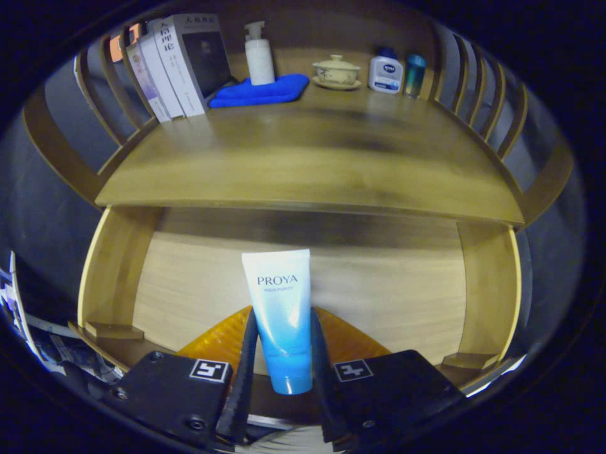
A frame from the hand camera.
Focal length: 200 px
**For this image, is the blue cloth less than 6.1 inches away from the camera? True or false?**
False.

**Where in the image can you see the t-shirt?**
No t-shirt visible.

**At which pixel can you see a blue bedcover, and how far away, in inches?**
Not in the image.

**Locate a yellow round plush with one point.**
Yellow round plush not found.

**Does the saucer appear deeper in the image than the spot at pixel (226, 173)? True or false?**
True.

